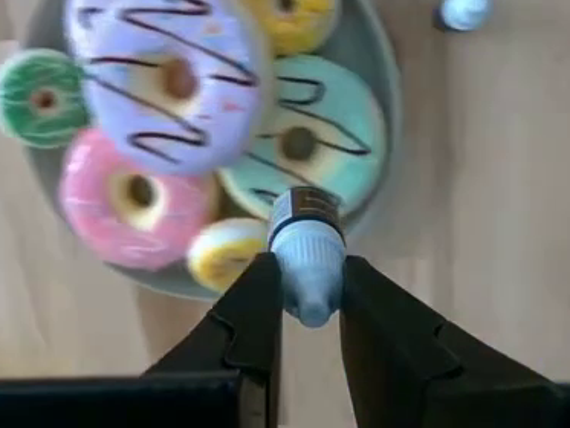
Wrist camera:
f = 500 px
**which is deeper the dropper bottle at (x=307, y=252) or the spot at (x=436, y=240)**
The more distant is the spot at (x=436, y=240).

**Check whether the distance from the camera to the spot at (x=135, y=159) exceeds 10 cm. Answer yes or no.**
yes

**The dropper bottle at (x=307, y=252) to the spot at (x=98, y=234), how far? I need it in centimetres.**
It comes to 18.1 cm.

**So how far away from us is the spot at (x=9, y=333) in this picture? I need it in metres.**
About 0.322 m.

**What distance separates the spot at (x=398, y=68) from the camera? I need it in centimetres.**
Looks like 24.5 cm.

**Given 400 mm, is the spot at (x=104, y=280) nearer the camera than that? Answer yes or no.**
yes

